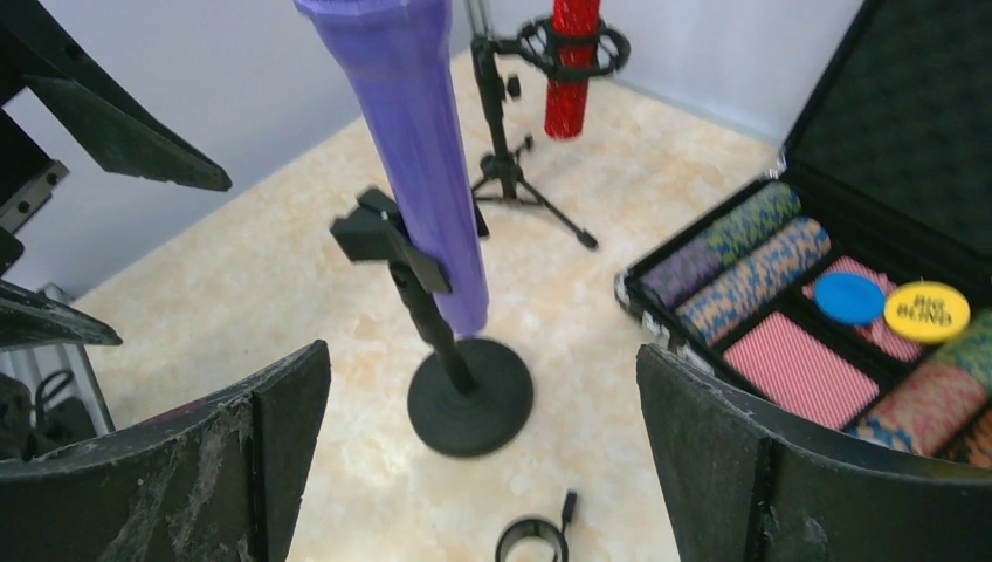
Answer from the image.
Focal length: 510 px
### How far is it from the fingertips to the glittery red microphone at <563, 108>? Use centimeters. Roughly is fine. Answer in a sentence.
The separation between the fingertips and the glittery red microphone at <563, 108> measures 38 cm.

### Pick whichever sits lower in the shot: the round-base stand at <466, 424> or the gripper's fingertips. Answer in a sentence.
The round-base stand at <466, 424> is lower in the shot.

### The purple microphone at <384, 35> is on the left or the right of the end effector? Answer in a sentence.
In this image, the purple microphone at <384, 35> sits on the gripper's left.

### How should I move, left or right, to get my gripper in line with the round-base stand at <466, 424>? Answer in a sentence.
To center on the round-base stand, the arm must translate left.

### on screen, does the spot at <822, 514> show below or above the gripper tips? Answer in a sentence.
The spot at <822, 514> appears below the gripper tips in the image.

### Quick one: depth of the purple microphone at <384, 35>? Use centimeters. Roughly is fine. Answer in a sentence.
Relative to the camera, the purple microphone at <384, 35> sits at a depth of 15 cm.

